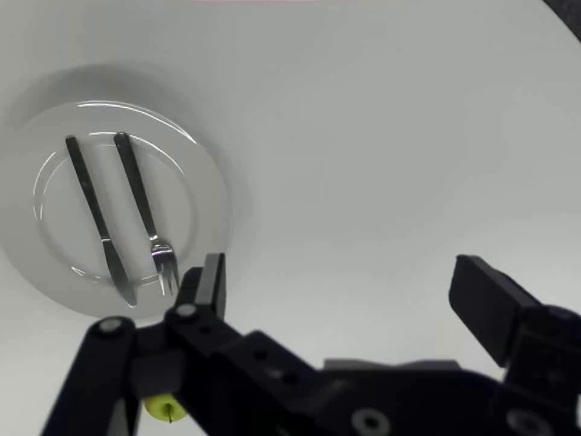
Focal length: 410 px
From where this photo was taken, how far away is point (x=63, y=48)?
approximately 0.387 meters
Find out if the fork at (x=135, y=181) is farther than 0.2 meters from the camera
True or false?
true
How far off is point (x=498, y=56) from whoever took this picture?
approximately 0.448 meters
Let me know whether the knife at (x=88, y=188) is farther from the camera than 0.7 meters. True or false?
false
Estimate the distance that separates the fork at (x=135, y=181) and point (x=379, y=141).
approximately 0.268 meters
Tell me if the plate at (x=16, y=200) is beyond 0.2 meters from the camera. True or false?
true
